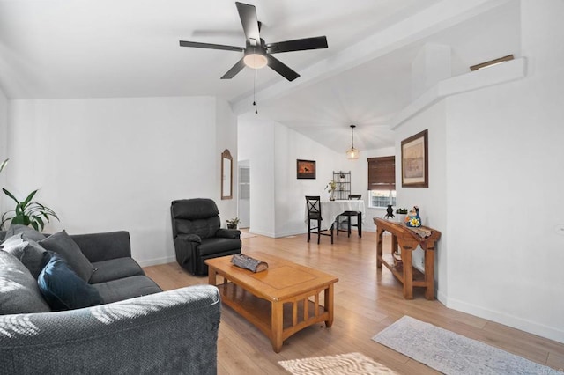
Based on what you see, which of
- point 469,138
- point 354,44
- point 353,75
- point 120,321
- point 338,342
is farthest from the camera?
point 353,75

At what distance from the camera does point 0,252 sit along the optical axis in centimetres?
142

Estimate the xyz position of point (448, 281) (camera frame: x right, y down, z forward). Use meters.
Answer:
(1.67, 0.94, 2.77)

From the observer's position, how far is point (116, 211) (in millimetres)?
4086

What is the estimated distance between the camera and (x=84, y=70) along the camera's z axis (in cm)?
319

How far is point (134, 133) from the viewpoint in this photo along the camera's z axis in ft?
13.8

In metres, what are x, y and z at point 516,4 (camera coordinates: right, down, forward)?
(2.04, -1.59, 2.41)

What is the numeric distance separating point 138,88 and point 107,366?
3.88 metres

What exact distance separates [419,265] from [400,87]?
265cm

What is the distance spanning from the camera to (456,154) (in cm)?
271

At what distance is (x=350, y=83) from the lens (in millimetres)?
4285

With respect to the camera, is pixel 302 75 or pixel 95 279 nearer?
pixel 95 279

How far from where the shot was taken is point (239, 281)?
7.61 ft

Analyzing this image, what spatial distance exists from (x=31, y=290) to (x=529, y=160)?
133 inches

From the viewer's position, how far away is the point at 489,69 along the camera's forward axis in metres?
2.47

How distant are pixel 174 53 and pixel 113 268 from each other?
7.83 ft

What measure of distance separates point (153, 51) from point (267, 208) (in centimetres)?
438

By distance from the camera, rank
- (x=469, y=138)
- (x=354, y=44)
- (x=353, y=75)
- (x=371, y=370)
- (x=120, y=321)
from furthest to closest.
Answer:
(x=353, y=75)
(x=354, y=44)
(x=469, y=138)
(x=371, y=370)
(x=120, y=321)

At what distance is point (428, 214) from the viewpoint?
10.4ft

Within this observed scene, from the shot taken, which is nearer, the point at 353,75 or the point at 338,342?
the point at 338,342

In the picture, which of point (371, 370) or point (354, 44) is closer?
point (371, 370)

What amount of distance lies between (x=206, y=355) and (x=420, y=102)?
320cm

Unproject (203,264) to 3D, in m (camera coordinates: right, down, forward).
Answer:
(-1.04, 1.02, 3.66)
